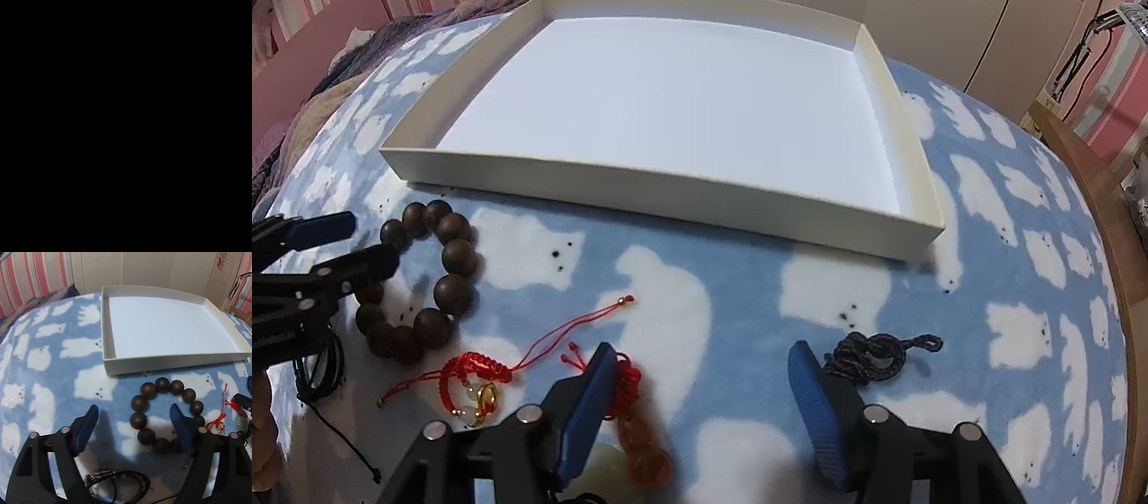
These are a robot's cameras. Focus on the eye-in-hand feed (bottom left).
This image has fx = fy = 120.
the camera and the spot at pixel (141, 417) less than 19 centimeters apart?
yep
Quick one: depth of the spot at pixel (143, 441)? (Unit: centimetres) Reply in plain English.
10.7 centimeters.
Of the two, the spot at pixel (215, 437) and the spot at pixel (152, 434), which is closest to the camera? Reply in plain English.
That's the spot at pixel (215, 437).
What's the depth to the spot at pixel (165, 474)? (Unit: centimetres) Reply in plain English.
9.6 centimeters.
Distance of the spot at pixel (133, 373) from the lens? (Unit: centimetres) Reply in plain English.
Depth: 15.7 centimeters.
